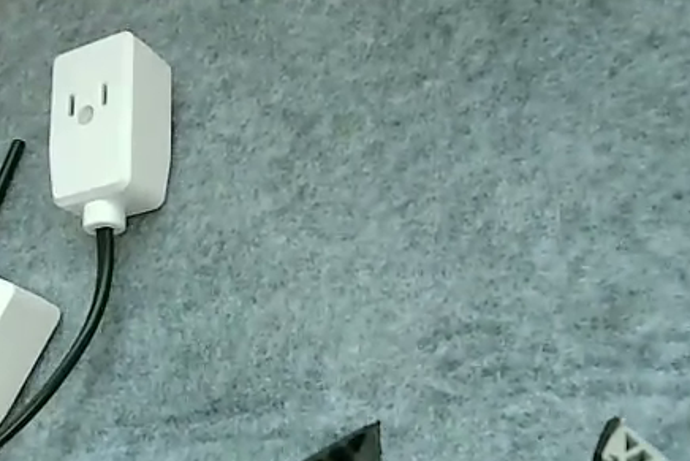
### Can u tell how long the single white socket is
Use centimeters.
5.6 centimeters.

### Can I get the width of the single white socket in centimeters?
3.3 centimeters.

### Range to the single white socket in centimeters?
19.8 centimeters.

